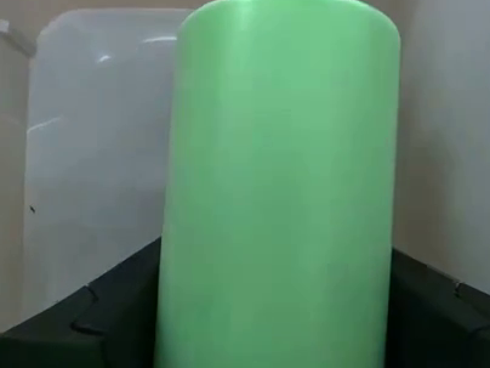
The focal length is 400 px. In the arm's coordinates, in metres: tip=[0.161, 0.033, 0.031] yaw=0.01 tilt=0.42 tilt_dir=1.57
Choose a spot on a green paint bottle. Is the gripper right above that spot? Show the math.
Green paint bottle: pixel (277, 191)
Where the gripper would land: (271, 259)
Error right in the image ≈ -0.003 m
Error up in the image ≈ 0.017 m
Image right, in the arm's axes = (cos(yaw), sin(yaw)) = (cos(0.01), sin(0.01)) = (1.000, 0.010)
Image up, in the arm's axes = (-sin(yaw), cos(yaw)) = (-0.010, 1.000)
Move = error right · image right + error up · image up = -0.003 · (1.000, 0.010) + 0.017 · (-0.010, 1.000) = (-0.003, 0.017) m
Goal = tip + move = (0.161, 0.033) + (-0.003, 0.017) = (0.158, 0.050) m
Length of the move = √((-0.003)² + 0.017²) = 0.017 m
Lined up (within 0.02 m)? 0.017 < 0.02, so yes
